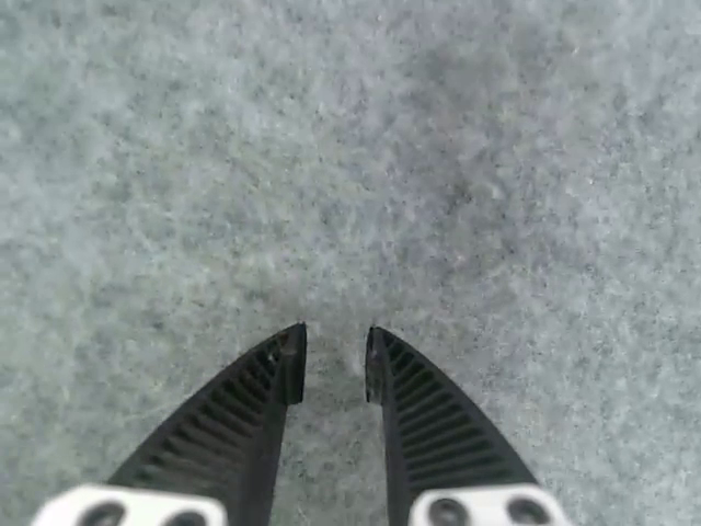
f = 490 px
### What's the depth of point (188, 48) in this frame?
5.1 in, roughly.

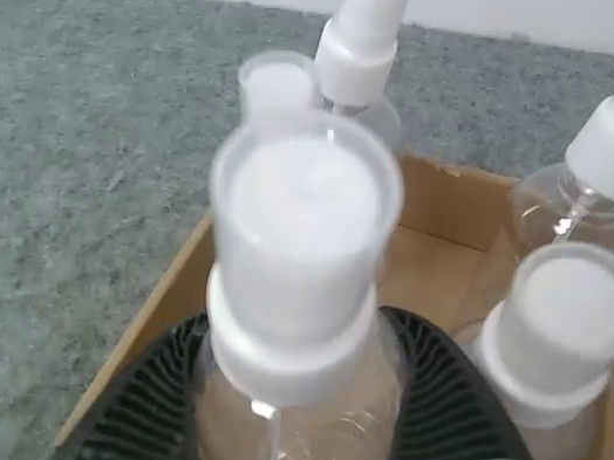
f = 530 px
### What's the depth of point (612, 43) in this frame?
16.3 in, roughly.

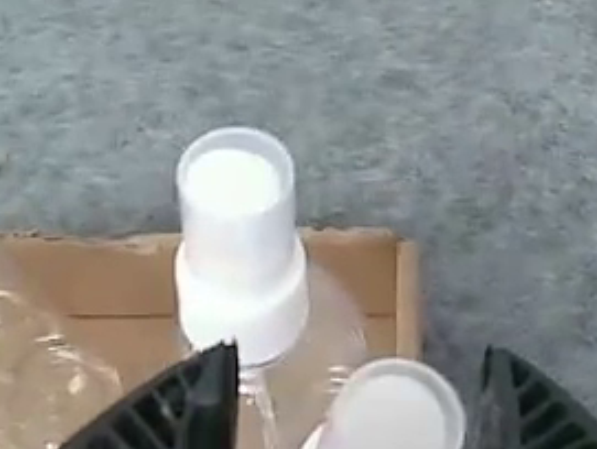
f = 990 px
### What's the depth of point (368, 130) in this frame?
12.9 in, roughly.

